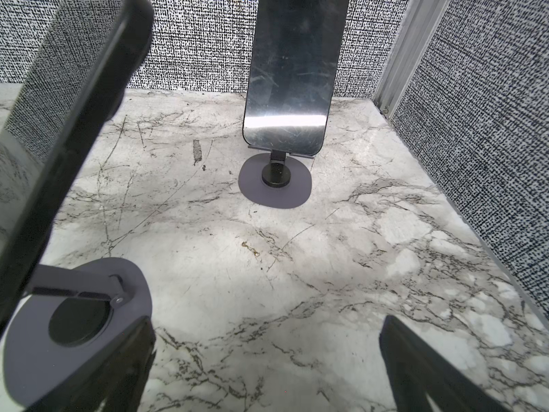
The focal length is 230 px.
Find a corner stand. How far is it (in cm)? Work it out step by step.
Pixel: (276, 186)
Edges: (240, 170), (311, 187)
Size in pixels = √((311 − 240)² + (187 − 170)²) = 73 px
Actual size ≈ 8.4 cm
Distance = focal length × actual size ÷ size in pixels = 230 × 8.4 ÷ 73 = 26.5 cm
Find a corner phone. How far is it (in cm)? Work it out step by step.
Pixel: (288, 78)
Edges: (246, 93), (330, 107)
Size in pixels = √((330 − 246)² + (107 − 93)²) = 85 px
Actual size ≈ 7.2 cm
Distance = focal length × actual size ÷ size in pixels = 230 × 7.2 ÷ 85 = 19.5 cm
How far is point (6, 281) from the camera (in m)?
0.081
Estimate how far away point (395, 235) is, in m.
0.230
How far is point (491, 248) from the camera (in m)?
0.292
